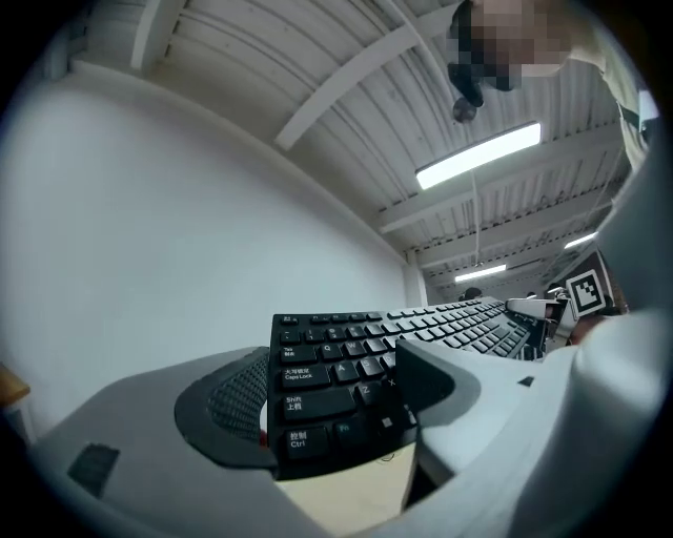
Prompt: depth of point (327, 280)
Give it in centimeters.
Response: The z-distance from the camera to point (327, 280) is 142.2 centimeters.

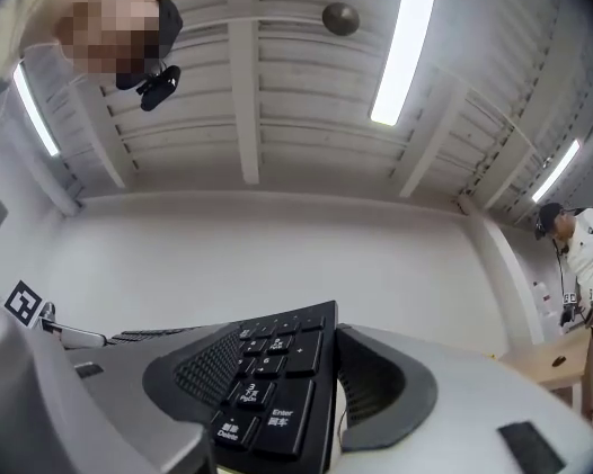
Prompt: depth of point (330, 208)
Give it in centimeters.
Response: The z-distance from the camera to point (330, 208) is 171.6 centimeters.

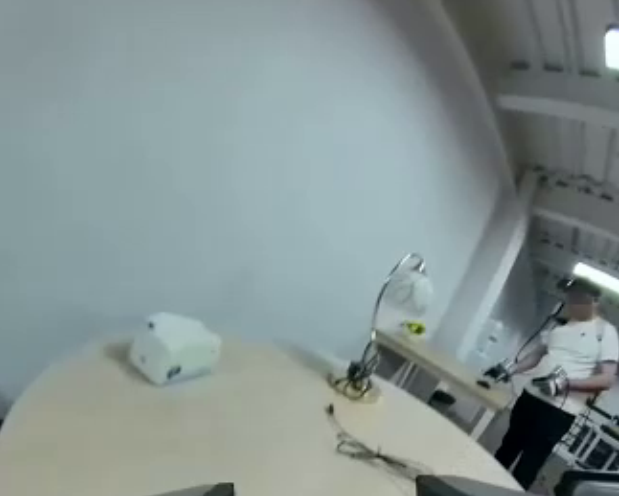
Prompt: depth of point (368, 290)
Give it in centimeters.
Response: The z-distance from the camera to point (368, 290) is 182.3 centimeters.

